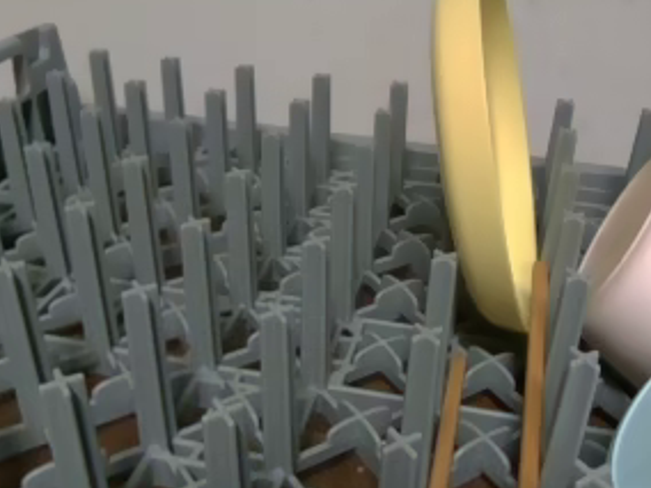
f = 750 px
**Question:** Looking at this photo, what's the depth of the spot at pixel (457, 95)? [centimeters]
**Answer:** 27.5 centimeters or so.

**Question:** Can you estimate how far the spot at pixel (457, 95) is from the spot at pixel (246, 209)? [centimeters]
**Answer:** That's roughly 14.9 centimeters.

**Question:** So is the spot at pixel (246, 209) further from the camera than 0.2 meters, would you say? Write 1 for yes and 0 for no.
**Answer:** 1

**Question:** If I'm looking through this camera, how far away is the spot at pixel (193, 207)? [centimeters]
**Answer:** I'd estimate 48.7 centimeters.

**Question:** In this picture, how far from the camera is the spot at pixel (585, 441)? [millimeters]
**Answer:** It's roughly 312 millimeters from the lens.

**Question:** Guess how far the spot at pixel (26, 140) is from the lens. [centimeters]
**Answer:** Approximately 52.5 centimeters.

